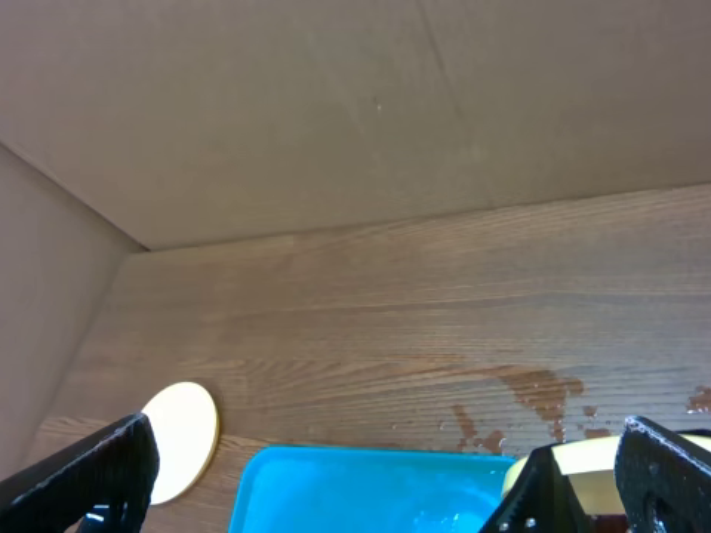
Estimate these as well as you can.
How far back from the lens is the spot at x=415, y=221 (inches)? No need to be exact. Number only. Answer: 32
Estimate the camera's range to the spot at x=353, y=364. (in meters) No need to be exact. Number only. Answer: 0.72
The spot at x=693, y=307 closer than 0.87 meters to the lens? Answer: yes
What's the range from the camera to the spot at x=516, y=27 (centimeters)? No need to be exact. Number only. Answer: 50
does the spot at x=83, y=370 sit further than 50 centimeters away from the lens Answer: yes
